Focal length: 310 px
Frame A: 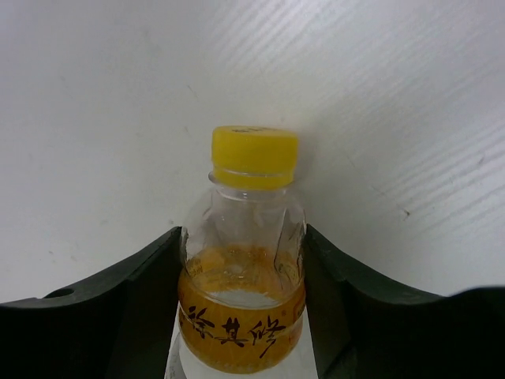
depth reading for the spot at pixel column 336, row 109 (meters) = 0.137
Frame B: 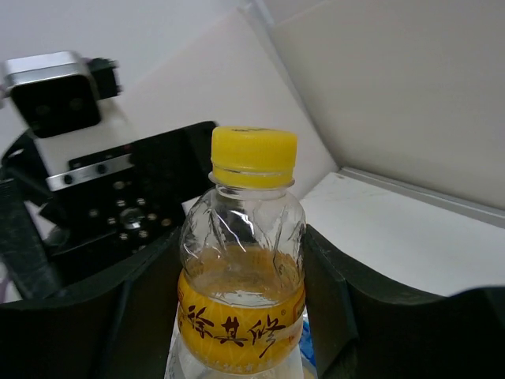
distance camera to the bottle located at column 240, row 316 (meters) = 0.102
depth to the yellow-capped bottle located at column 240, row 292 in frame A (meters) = 0.105
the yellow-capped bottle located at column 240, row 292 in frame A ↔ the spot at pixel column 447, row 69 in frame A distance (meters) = 0.116
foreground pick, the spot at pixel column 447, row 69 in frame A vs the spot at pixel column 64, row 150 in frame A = spot at pixel column 447, row 69 in frame A
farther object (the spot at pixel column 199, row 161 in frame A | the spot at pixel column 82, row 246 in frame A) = spot at pixel column 82, row 246 in frame A
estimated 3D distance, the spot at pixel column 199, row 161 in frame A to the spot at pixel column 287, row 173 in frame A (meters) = 0.061
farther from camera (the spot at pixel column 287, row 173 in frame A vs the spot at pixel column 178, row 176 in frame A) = spot at pixel column 178, row 176 in frame A
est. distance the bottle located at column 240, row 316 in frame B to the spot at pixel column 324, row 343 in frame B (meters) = 0.028
